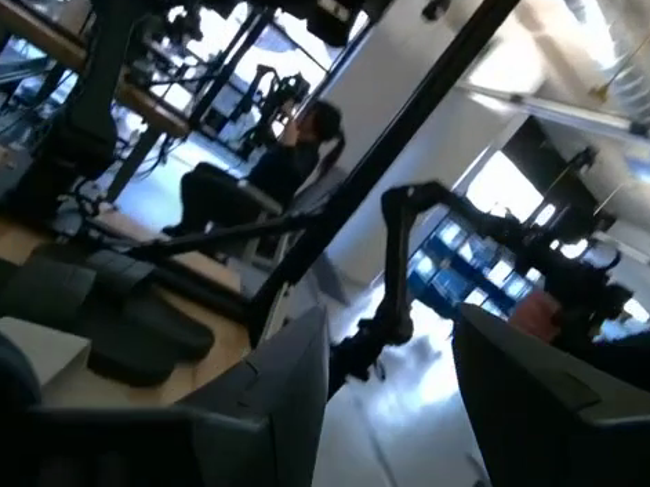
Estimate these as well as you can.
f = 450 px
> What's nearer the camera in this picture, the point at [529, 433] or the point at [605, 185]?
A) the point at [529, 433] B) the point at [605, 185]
A
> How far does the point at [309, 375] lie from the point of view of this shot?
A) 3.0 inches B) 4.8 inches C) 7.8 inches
A
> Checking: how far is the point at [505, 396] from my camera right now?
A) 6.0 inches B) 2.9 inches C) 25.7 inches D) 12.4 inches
B
